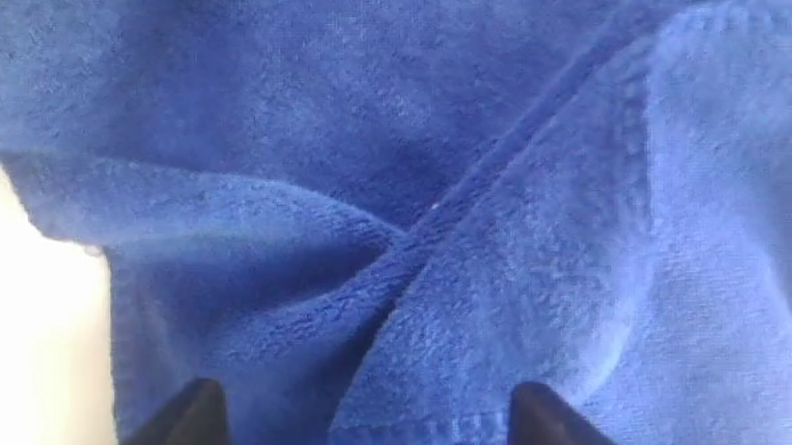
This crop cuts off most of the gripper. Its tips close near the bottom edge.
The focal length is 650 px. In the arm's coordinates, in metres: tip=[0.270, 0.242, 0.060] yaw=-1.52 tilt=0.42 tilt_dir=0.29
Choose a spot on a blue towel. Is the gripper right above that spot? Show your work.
Blue towel: at (380, 198)
Going straight down, the gripper lands at: (382, 413)
Offset right in the picture ≈ -0.001 m
Offset up in the picture ≈ 0.050 m
Picture right, in the arm's axes = (cos(yaw), sin(yaw)) = (cos(-1.52), sin(-1.52)) = (0.051, -0.999)
Picture up, in the arm's axes = (-sin(yaw), cos(yaw)) = (0.999, 0.051)
Move = offset right · picture right + offset up · picture up = -0.001 · (0.051, -0.999) + 0.050 · (0.999, 0.051) = (0.050, 0.004) m
New position = tip + move = (0.270, 0.242) + (0.050, 0.004) = (0.320, 0.246) m
Length of the move = √(0.050² + 0.004²) = 0.050 m
Lined up (within 0.02 m)? 0.050 ≥ 0.02, so no
